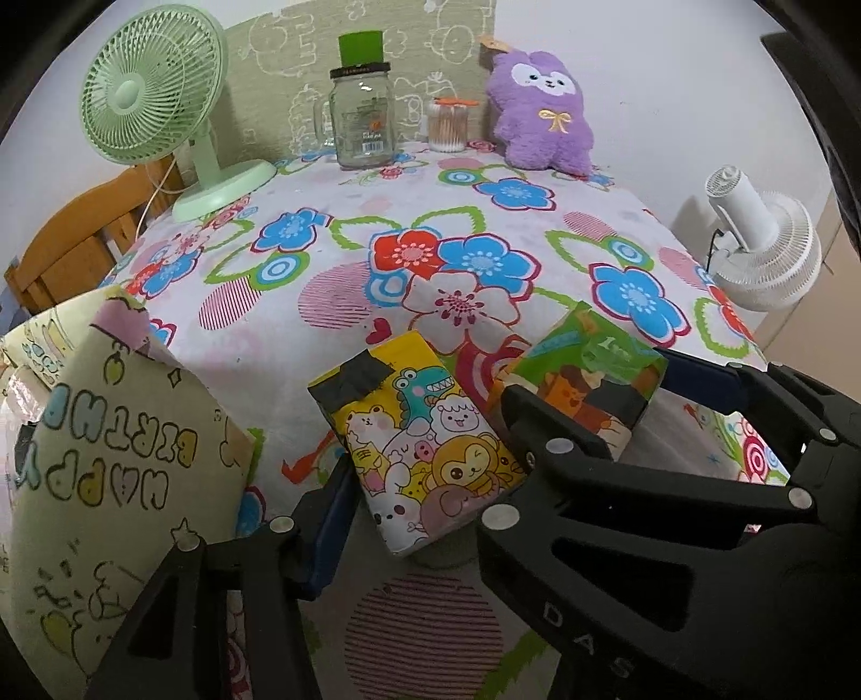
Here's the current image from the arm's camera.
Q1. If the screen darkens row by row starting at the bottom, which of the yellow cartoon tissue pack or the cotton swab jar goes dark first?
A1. the yellow cartoon tissue pack

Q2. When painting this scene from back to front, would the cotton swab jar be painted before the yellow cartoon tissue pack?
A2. yes

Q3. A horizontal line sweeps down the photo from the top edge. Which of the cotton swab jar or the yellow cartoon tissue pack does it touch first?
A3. the cotton swab jar

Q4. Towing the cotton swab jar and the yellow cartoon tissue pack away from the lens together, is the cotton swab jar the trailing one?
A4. no

